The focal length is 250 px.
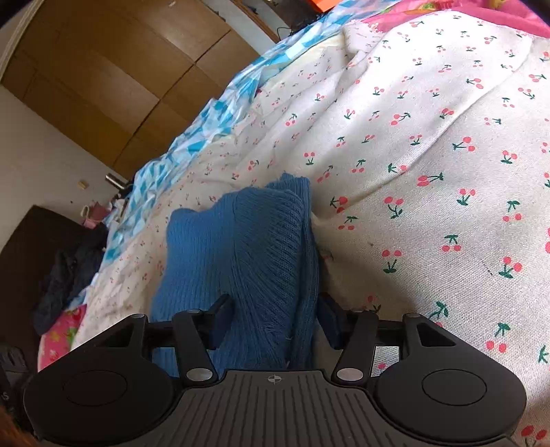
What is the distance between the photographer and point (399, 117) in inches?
6.98

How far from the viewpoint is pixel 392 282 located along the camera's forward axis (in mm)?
120

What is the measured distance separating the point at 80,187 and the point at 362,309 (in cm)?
229.3

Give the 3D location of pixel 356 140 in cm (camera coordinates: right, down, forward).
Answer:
(7.1, -8.5, 20.5)

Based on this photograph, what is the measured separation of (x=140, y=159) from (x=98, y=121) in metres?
0.576

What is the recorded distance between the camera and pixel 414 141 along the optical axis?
157 millimetres

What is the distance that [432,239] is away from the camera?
0.375 ft

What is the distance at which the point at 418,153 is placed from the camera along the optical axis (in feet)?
0.497

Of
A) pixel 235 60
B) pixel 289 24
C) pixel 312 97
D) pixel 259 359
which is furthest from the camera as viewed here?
pixel 289 24

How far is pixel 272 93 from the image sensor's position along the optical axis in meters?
0.425

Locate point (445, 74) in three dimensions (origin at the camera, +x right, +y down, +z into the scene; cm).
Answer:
(15.0, -14.4, 15.5)

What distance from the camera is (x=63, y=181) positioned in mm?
1503

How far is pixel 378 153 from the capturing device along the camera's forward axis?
17.5 cm

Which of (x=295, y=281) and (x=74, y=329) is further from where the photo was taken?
(x=74, y=329)

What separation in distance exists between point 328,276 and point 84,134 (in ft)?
8.681

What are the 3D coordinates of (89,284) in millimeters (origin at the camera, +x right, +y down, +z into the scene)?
(-730, 184, 805)

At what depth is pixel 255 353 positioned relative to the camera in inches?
4.53

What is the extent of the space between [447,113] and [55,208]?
6.822 ft

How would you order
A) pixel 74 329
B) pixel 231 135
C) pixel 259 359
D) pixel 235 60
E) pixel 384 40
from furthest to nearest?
pixel 235 60, pixel 74 329, pixel 231 135, pixel 384 40, pixel 259 359

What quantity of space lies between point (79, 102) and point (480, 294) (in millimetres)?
2673

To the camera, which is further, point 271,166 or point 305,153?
point 271,166

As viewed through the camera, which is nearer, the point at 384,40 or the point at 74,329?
the point at 384,40

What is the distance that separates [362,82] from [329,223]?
16.0 cm
